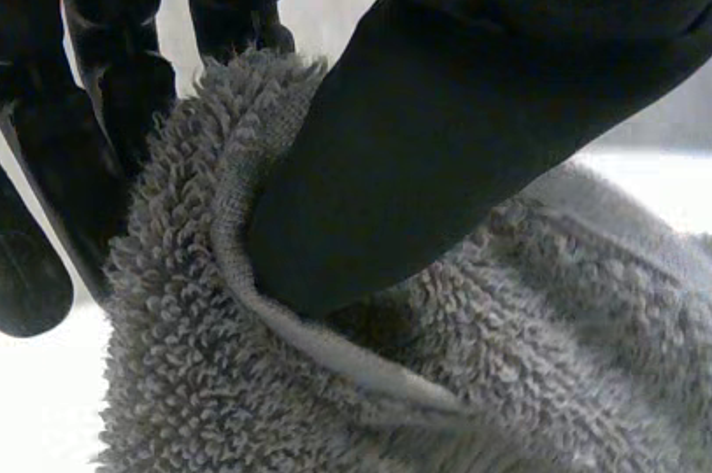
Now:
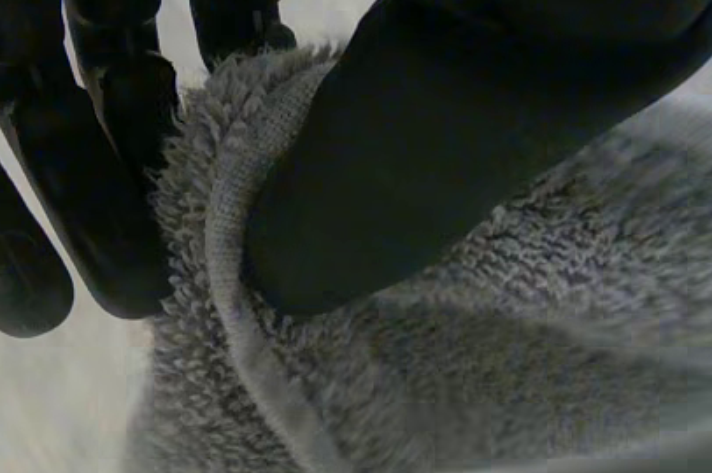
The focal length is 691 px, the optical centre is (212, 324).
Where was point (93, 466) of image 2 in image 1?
out of view
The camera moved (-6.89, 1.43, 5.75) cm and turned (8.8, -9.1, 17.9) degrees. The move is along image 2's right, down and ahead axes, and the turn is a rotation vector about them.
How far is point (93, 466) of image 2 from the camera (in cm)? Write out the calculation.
Match in image 1: out of view, so can't triangulate
Depth ≈ 61.3 cm
